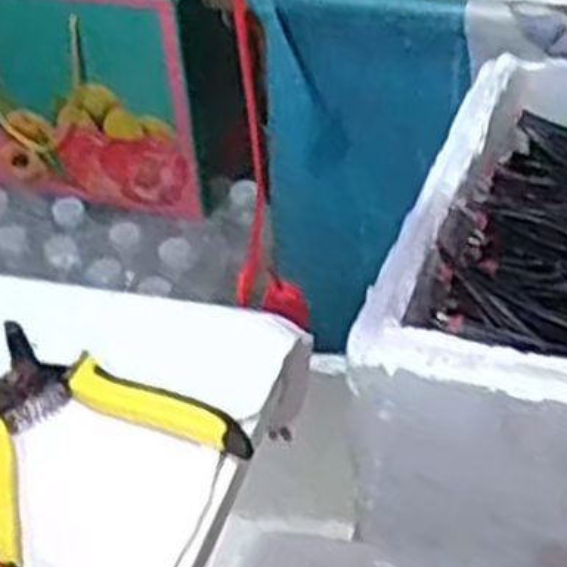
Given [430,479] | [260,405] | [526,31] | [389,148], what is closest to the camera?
[260,405]

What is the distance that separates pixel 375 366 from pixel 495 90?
0.853 feet

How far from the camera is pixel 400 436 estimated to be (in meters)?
0.613

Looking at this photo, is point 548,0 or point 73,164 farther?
point 73,164

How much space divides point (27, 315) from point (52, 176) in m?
0.577

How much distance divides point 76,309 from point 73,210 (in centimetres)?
58.9

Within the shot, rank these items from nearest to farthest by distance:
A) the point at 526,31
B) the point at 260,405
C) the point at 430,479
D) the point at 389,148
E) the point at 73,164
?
the point at 260,405, the point at 430,479, the point at 526,31, the point at 389,148, the point at 73,164

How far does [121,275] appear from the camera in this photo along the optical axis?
42.59 inches

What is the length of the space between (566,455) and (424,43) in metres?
0.357

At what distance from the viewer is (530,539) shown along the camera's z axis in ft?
2.063

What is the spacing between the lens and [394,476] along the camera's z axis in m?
0.632

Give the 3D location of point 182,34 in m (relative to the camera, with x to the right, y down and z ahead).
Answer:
(-0.085, -0.211, 0.987)

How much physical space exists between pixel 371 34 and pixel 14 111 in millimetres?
430

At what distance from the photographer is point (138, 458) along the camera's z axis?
0.522 m

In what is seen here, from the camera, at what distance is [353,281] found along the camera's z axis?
3.183 feet

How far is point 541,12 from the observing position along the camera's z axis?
2.558 ft

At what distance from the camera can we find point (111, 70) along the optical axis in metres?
1.044

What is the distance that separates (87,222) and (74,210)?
23 millimetres

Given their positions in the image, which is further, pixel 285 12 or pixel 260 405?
pixel 285 12

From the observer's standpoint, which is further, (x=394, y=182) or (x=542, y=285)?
(x=394, y=182)

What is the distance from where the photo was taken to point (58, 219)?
117.7cm

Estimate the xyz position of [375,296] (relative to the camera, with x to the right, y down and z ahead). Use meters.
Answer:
(0.050, 0.007, 0.628)

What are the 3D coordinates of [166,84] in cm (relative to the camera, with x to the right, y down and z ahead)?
(-10.3, -17.5, 102.9)
